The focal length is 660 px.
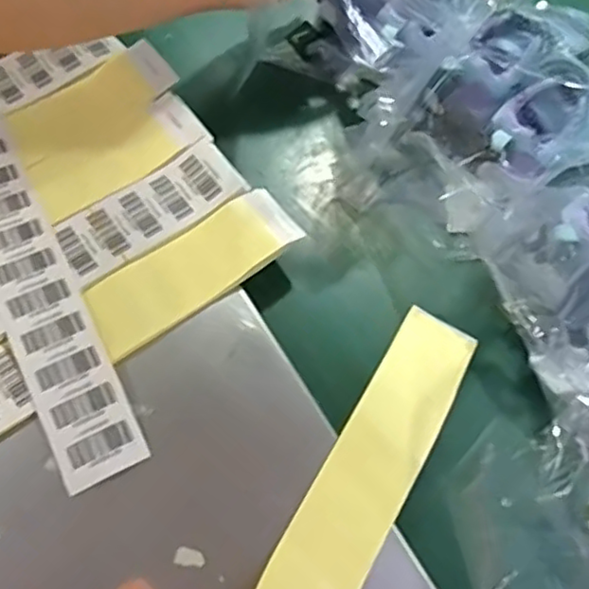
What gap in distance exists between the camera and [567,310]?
0.461 meters

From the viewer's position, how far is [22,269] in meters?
0.423

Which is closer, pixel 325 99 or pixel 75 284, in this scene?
pixel 75 284

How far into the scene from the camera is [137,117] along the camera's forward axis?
1.575 ft

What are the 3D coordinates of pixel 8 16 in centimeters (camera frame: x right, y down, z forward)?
(-18.6, -18.1, 41.1)

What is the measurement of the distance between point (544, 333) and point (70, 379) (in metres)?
0.313

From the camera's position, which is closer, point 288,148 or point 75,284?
point 75,284

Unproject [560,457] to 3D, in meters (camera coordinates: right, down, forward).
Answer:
(0.161, 0.098, 0.419)

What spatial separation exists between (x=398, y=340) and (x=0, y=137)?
318mm

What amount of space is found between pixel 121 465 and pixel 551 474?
0.258m

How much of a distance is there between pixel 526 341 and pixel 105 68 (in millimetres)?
369

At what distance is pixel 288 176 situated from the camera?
0.519 metres

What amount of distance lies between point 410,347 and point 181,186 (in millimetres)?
194

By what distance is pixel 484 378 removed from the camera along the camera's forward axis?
46.5 centimetres

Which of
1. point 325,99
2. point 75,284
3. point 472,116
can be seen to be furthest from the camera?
point 325,99

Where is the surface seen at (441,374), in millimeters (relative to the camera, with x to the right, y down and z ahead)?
(95, 51, 441)

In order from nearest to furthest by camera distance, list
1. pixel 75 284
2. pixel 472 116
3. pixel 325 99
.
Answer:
pixel 75 284, pixel 472 116, pixel 325 99

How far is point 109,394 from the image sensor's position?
1.326 feet

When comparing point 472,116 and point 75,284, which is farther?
point 472,116

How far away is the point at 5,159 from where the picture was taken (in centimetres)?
45.8

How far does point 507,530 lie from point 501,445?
0.232 ft

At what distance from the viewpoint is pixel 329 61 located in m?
0.549

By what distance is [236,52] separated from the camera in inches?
22.13
